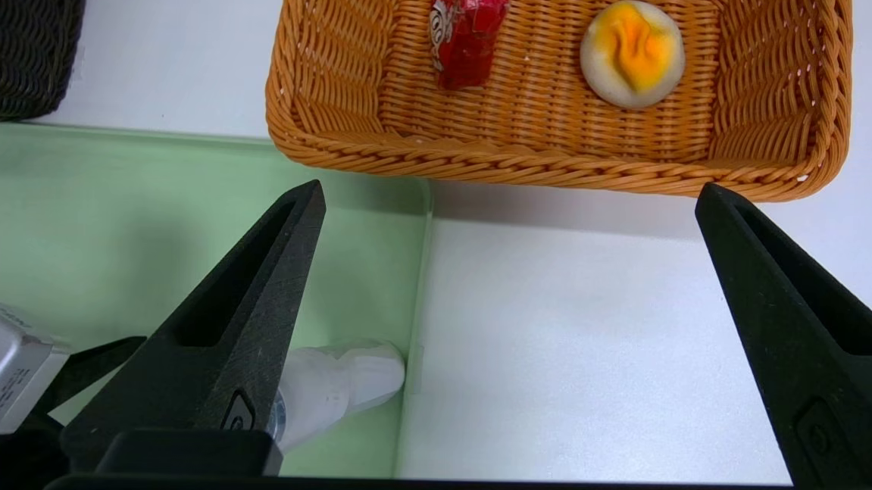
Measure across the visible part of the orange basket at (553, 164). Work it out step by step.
Actual span ≈ 29.6 cm
Opposite edges: (269, 73), (851, 73)
Span in the image = 851 − 269 = 582 px
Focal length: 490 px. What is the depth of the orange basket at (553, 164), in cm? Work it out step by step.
Distance = focal length × actual span / span in the image = 490 × 29.6 / 582 = 24.9 cm
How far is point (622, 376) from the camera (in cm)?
30.2
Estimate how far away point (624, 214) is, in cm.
32.2
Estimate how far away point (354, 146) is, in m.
0.256
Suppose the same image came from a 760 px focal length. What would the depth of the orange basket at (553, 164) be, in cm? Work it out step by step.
Distance = focal length × actual span / span in the image = 760 × 29.6 / 582 = 38.7 cm
